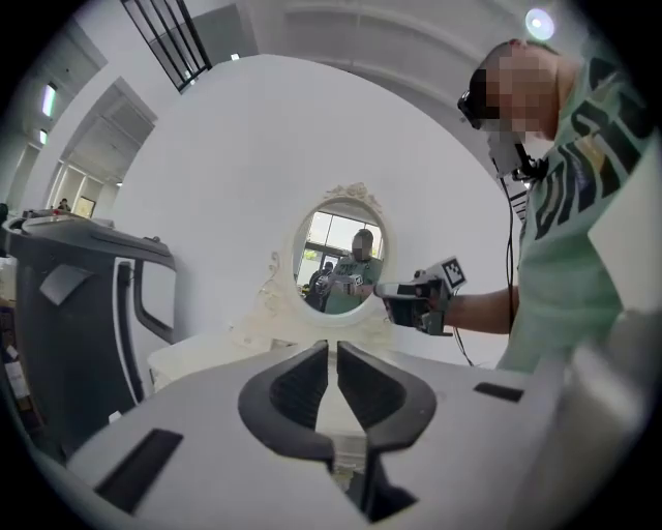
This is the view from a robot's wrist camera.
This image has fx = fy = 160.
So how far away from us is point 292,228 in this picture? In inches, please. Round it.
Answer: 28 in
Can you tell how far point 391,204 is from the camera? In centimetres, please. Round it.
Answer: 77 cm
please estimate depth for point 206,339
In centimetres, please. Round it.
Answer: 50 cm
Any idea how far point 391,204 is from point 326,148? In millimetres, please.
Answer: 496 mm
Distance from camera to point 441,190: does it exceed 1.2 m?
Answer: No
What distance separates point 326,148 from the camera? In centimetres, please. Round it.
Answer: 78 cm
